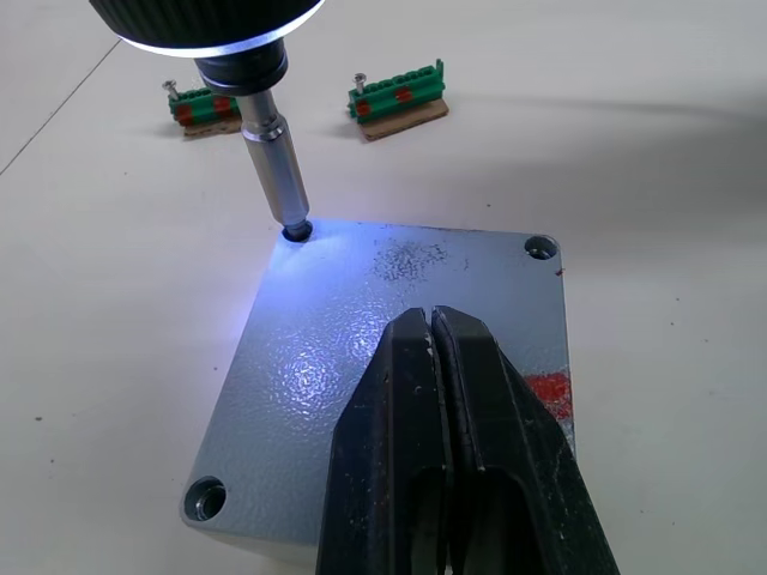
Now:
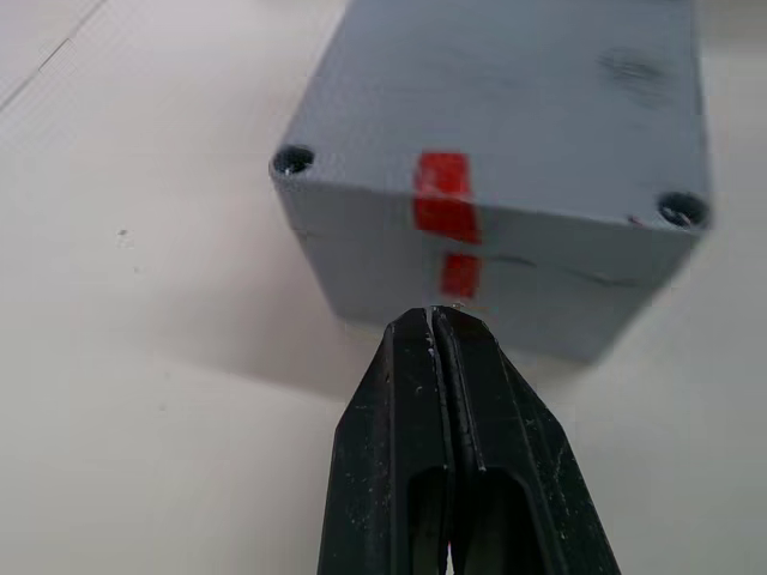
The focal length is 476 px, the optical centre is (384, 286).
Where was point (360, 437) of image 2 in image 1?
on the gripper
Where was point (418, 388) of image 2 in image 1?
on the gripper
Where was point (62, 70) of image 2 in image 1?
out of view
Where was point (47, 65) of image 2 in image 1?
out of view
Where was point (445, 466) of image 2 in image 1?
on the gripper
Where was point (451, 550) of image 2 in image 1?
on the gripper
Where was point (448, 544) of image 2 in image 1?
on the gripper
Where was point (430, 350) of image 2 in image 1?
on the gripper
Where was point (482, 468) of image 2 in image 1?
on the gripper
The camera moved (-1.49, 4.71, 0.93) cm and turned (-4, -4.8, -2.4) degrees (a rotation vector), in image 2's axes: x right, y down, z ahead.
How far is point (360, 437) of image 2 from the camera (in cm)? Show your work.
In image 1: it moves with the camera, so can't triangulate
Estimated depth ≈ 6.2 cm
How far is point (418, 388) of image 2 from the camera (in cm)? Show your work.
In image 1: it moves with the camera, so can't triangulate
Estimated depth ≈ 6.7 cm
